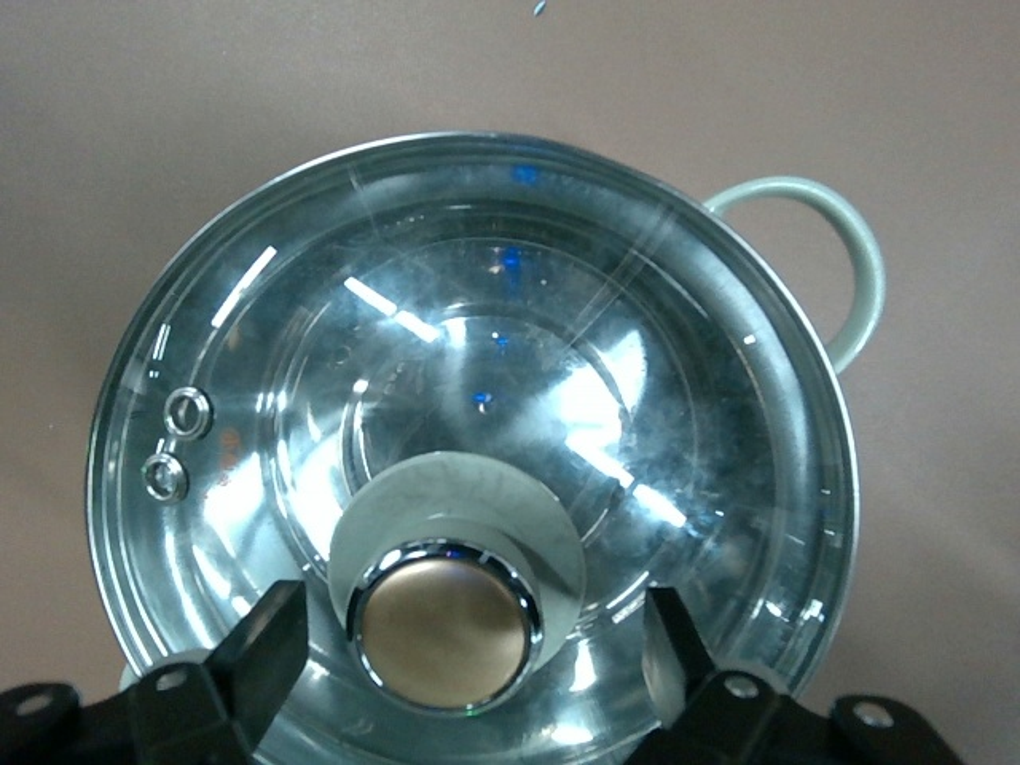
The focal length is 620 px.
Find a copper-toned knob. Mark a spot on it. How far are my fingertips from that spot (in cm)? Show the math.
Where the fingertips would meet: at (476, 622), depth ~ 16.4 cm
Copper-toned knob: at (443, 619), depth ~ 13.8 cm
Ahead = object depth - fingertip depth = 13.8 - 16.4 = -2.6 cm
Right of the fingertips ~ -0.6 cm
Down from the fingertips ~ -1.1 cm
Straight-line distance = sqrt(ahead**2 + right**2 + down**2) = sqrt((-2.6)**2 + (-0.6)**2 + (-1.1)**2) = 2.9 cm
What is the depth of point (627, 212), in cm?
18.1
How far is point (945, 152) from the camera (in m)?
0.30
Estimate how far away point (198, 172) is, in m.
0.30
